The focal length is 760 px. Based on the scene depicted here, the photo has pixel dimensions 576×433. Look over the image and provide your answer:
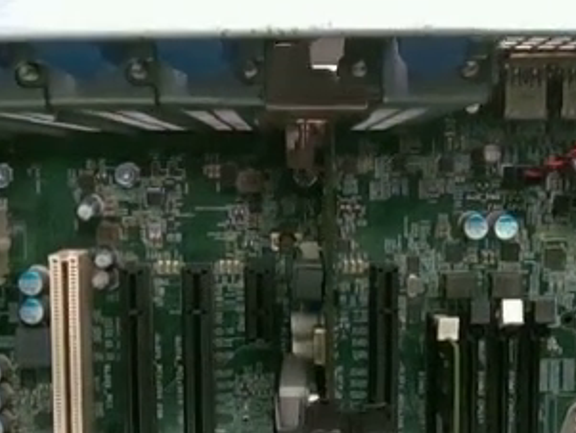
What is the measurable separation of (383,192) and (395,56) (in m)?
0.11

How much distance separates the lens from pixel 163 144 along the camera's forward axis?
9.77 inches

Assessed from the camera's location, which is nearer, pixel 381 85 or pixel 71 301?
pixel 381 85

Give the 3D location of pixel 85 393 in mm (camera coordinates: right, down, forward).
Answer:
(-65, 57, 243)

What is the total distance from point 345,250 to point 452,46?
0.13m

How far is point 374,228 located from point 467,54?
4.68 inches

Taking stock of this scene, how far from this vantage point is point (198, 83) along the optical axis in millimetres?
139

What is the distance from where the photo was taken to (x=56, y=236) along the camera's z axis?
0.25 m

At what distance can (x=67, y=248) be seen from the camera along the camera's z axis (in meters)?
0.25

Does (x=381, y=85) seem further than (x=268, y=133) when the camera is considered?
No

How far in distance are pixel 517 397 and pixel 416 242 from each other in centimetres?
6.2

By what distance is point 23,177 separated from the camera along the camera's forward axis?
24.9 cm

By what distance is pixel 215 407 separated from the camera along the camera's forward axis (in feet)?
0.83

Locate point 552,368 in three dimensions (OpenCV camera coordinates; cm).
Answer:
(8.9, 5.1, 25.1)

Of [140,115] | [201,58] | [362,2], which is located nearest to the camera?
[362,2]

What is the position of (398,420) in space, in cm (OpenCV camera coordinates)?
(3.7, 6.8, 25.1)

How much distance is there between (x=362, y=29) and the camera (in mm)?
98

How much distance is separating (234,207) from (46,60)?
0.410 ft

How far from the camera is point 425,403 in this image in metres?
0.25

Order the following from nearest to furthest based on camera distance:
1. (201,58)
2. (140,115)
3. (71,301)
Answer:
(201,58) → (140,115) → (71,301)

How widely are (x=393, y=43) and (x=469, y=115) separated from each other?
117 mm

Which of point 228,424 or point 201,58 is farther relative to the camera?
point 228,424

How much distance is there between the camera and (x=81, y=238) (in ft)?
0.82
